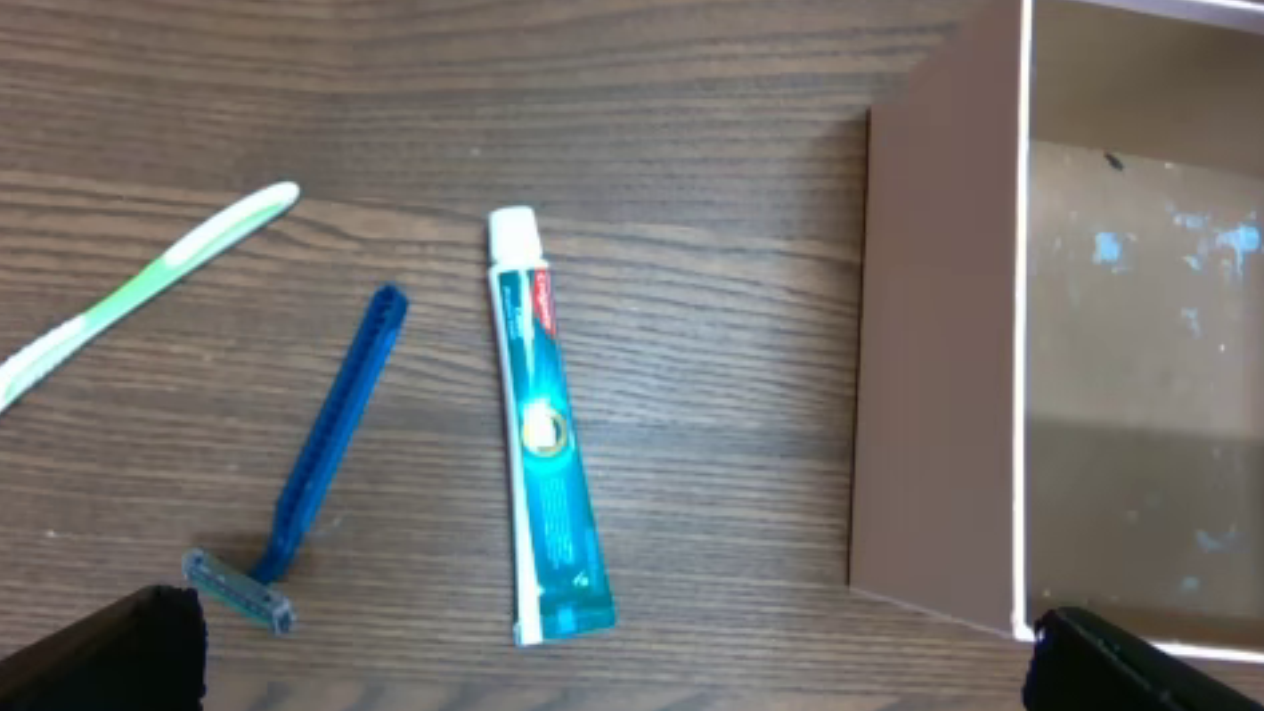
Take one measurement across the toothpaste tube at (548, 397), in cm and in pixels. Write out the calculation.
Actual size ≈ 13.8 cm
Endpoints: (536, 224), (565, 637)
Size in pixels = √((565 - 536)² + (637 - 224)²) = 414 px
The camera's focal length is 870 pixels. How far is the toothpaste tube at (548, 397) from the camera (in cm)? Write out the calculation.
Distance = focal length · actual size / size in pixels = 870 · 13.8 / 414 = 29.0 cm
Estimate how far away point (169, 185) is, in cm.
29.9
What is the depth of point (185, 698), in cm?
9.3
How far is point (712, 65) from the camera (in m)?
0.34
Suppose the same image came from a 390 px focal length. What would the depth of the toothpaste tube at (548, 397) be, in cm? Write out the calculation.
Distance = focal length · actual size / size in pixels = 390 · 13.8 / 414 = 13.0 cm
